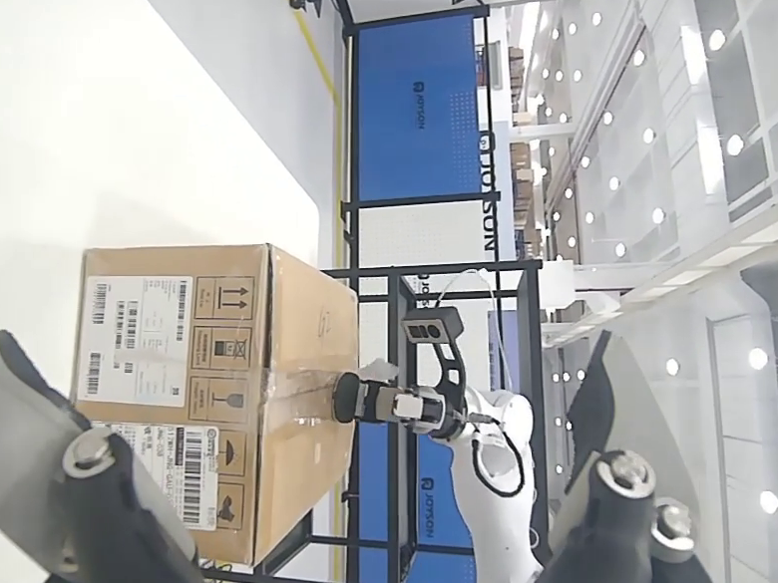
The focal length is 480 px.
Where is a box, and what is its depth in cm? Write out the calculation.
Location: (211, 357)
Edges: (204, 558), (222, 246)
Size in the image = sqrt((222 - 204)^2 + (558 - 246)^2) = 313 px
True size: about 22.7 cm
Depth = focal length * true size / size in the image = 480 * 22.7 / 313 = 34.8 cm
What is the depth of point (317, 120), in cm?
309.5
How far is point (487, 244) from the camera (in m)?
3.394
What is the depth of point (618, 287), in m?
5.137
